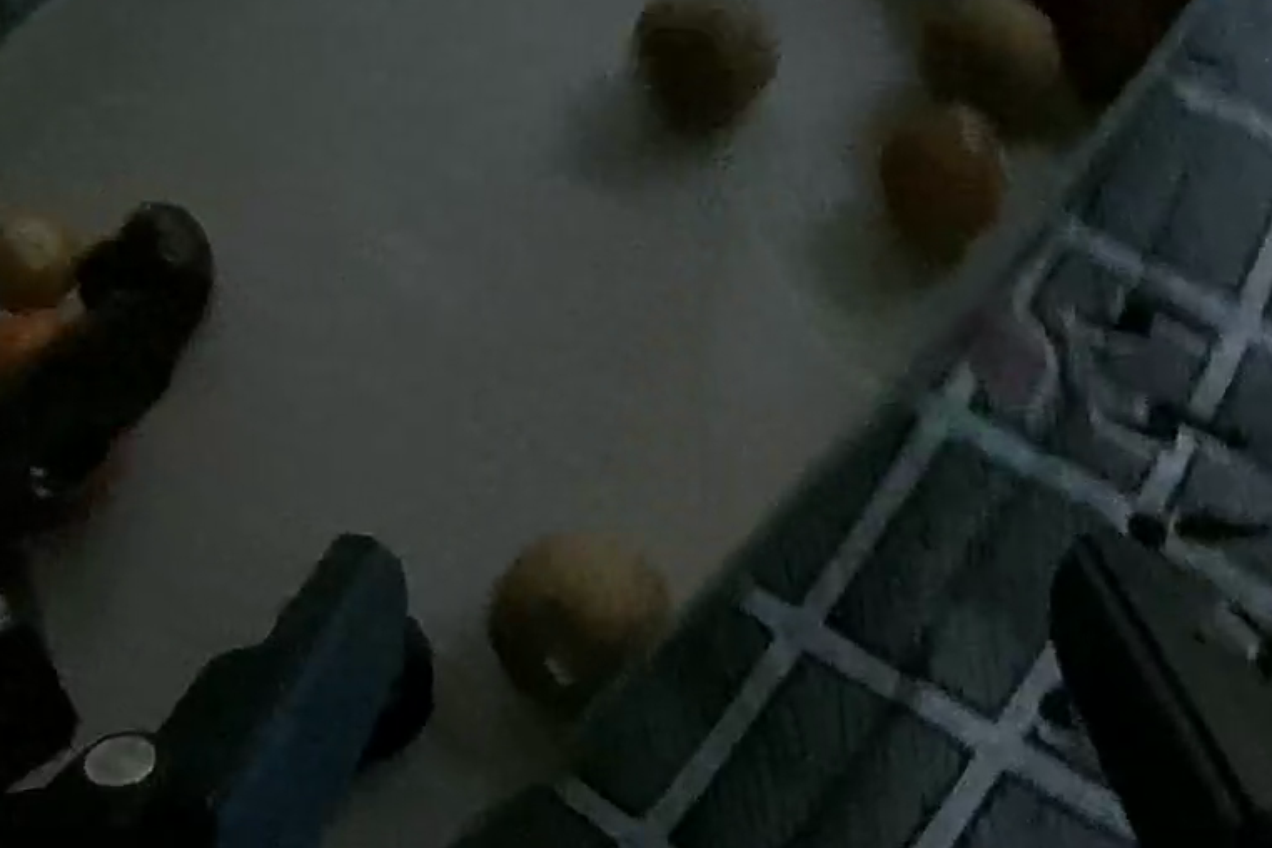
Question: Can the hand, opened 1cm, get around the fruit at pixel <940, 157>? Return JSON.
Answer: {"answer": false}

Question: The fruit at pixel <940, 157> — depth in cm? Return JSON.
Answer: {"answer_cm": 17.0}

